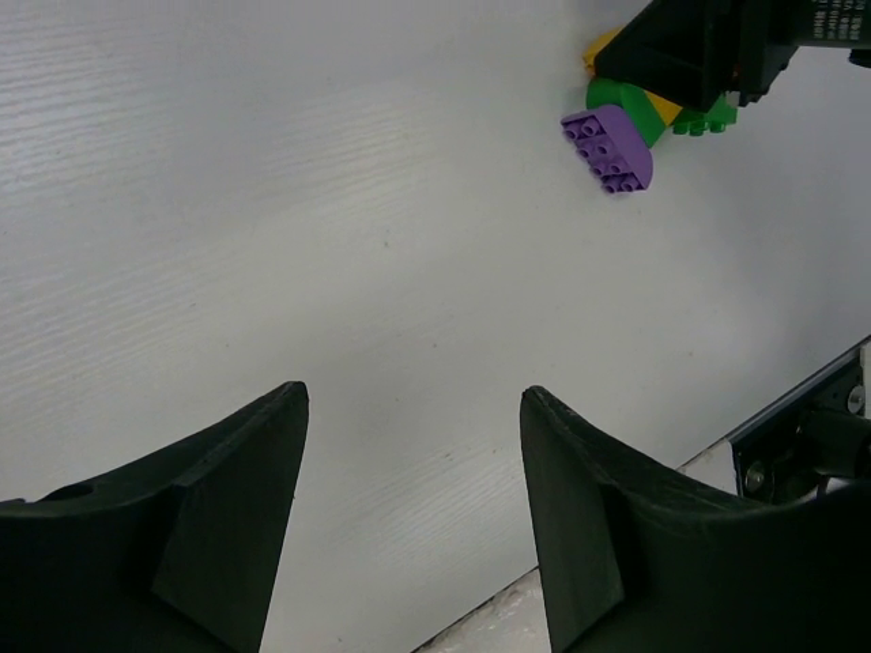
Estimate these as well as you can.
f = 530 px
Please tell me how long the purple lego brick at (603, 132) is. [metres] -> 0.061 metres
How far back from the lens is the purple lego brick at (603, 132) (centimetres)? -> 32.1 centimetres
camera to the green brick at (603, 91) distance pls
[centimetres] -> 32.3 centimetres
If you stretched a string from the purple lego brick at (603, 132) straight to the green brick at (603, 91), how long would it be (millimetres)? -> 26 millimetres
